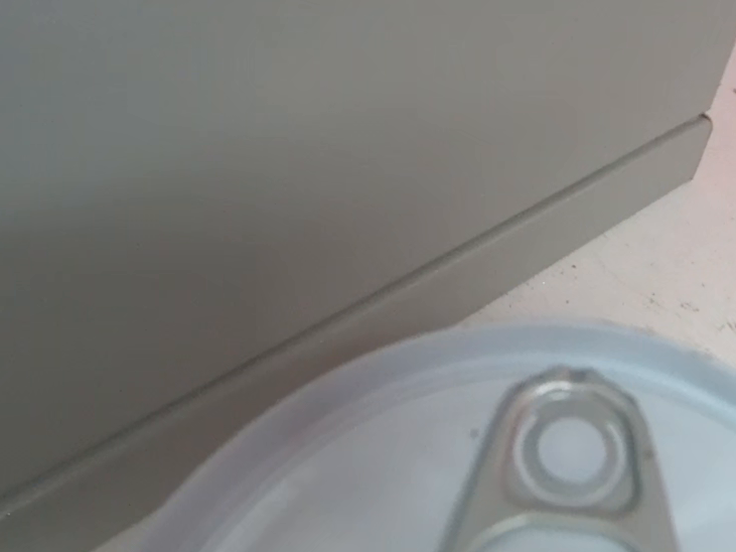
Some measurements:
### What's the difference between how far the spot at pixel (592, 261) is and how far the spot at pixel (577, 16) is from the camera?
5.0 centimetres

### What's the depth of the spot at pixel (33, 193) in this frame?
8.2 centimetres

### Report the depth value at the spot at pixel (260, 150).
9.5 centimetres

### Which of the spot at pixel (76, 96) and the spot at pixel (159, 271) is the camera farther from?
the spot at pixel (159, 271)

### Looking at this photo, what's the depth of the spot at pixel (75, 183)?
8.4 centimetres

